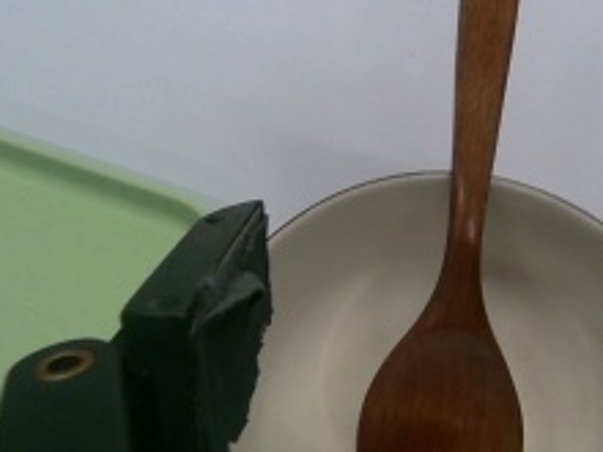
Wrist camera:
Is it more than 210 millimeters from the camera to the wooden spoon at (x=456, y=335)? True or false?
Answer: false
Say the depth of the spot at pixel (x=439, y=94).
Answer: 253 millimeters, roughly.
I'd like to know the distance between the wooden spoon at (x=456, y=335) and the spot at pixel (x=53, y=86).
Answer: Around 210 millimeters, point to point.
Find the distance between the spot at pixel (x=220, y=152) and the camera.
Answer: Close to 248 millimeters.
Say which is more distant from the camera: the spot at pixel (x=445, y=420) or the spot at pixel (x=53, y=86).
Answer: The spot at pixel (x=53, y=86), it's more distant.
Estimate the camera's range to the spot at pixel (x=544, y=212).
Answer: Around 144 millimeters.
